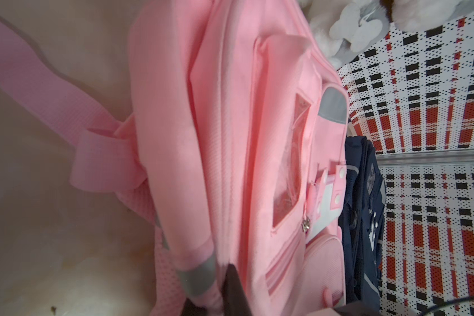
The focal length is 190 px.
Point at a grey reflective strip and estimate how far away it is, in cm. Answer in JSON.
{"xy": [197, 279], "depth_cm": 6.7}
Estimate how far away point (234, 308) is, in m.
0.066
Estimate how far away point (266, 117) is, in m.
0.101
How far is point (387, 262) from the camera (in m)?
0.663
